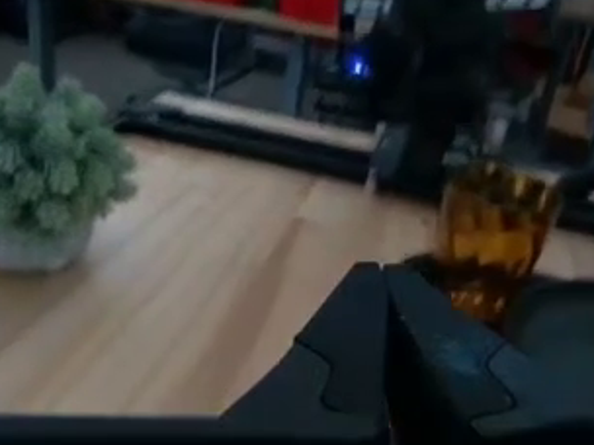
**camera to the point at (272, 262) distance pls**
I'd say 546 millimetres.

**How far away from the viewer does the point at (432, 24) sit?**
About 485 millimetres.

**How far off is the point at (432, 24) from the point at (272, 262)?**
The distance is about 236 millimetres.

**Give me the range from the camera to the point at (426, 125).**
Roughly 682 millimetres.

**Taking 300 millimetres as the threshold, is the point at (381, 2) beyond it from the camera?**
Yes.

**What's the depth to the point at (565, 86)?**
Roughly 2928 millimetres.

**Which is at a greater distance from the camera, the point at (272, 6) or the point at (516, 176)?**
The point at (272, 6) is the farther one.

